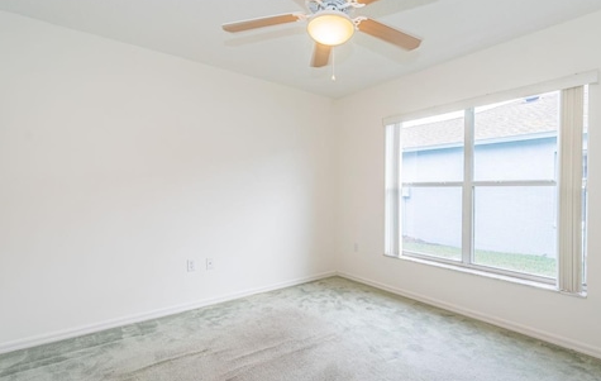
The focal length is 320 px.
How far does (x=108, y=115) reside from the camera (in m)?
3.12

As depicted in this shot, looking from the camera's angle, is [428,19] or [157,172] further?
[157,172]

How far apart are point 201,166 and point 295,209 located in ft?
4.30

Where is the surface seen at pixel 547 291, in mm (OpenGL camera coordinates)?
(2042, -836, -2411)

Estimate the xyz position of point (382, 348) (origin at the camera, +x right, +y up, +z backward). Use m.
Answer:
(0.65, -1.24, -2.40)

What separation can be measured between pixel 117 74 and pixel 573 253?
416 centimetres

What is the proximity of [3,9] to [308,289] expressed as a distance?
366 centimetres

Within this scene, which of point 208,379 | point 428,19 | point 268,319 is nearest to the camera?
point 208,379

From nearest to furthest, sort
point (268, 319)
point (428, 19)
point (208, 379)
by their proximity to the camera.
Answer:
point (208, 379), point (428, 19), point (268, 319)

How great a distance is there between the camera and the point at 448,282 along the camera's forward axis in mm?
3151

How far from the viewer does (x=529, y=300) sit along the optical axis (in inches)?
99.0

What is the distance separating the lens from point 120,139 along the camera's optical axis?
124 inches

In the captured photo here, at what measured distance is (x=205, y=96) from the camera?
361cm

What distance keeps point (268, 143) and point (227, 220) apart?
107 centimetres

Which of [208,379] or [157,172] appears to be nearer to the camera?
[208,379]

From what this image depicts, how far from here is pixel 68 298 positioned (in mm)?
2890

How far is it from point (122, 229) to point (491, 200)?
11.5ft

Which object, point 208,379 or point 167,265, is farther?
point 167,265

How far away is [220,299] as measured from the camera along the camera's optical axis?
3614 mm

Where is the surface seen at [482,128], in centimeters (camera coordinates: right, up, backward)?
(181, 61, -305)

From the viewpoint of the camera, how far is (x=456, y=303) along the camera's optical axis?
3.06 meters

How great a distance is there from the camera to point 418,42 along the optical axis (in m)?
2.02

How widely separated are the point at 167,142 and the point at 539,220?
357 cm
